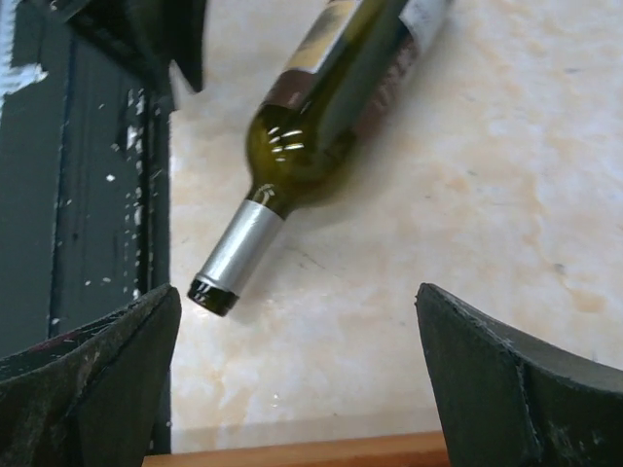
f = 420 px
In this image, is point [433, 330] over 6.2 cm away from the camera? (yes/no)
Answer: Yes
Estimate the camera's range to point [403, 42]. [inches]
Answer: The camera is 10.7 in from point [403, 42].
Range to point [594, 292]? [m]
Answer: Point [594, 292] sits about 0.272 m away.
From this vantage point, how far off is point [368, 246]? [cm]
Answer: 29.1 cm from the camera.
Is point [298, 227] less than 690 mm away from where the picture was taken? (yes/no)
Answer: Yes
